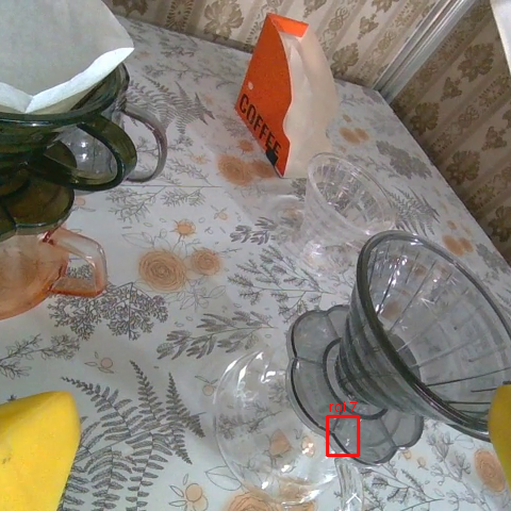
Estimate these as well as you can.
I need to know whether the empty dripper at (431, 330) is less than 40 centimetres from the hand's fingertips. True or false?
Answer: true
